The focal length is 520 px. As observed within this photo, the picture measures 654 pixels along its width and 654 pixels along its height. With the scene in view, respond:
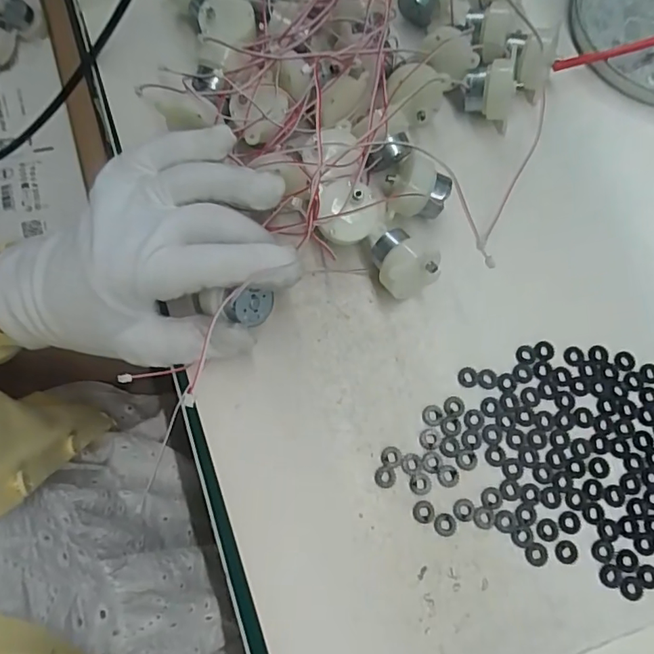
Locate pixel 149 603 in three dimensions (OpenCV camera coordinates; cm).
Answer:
(-10.1, 15.8, 29.6)

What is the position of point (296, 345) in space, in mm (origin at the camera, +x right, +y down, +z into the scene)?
(-16, 10, 272)

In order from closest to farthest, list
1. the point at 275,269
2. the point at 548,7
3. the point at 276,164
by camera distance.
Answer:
the point at 275,269, the point at 276,164, the point at 548,7

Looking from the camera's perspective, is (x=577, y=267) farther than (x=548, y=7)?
No

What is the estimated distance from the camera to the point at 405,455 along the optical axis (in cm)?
26.3

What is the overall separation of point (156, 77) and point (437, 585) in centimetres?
31.7

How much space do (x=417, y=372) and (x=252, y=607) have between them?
0.461 ft

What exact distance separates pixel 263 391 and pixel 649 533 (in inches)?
7.98

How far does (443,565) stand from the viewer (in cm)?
25.0

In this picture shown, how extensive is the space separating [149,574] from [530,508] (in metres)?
0.22

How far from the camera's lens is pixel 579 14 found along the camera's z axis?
332mm

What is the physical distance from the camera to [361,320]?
0.28 meters

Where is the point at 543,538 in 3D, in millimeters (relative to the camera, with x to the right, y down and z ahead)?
(106, 103, 253)

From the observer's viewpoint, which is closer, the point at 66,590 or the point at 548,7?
the point at 66,590

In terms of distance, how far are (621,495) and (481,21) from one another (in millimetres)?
274

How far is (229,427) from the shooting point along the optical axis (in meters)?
0.27

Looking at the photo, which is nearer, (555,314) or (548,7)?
(555,314)

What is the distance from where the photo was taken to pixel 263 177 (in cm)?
26.3

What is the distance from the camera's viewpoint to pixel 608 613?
0.24 metres

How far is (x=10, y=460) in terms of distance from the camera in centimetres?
25.7

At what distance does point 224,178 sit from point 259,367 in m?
0.10

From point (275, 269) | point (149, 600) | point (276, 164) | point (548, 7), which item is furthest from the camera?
point (548, 7)

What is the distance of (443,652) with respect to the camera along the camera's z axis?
24.0 cm
